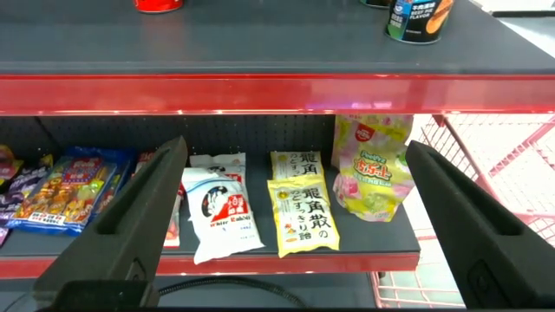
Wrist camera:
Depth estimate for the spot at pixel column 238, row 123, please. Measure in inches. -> About 25.9 in.
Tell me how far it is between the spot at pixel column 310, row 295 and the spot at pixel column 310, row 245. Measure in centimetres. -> Estimated: 37.1 cm.
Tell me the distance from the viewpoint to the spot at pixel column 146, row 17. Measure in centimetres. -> It's 37.5 cm away.
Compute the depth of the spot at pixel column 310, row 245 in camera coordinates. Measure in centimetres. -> I'd say 53.9 cm.
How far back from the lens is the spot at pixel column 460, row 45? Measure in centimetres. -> Maybe 31.9 cm.
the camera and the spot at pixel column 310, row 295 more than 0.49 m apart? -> Yep
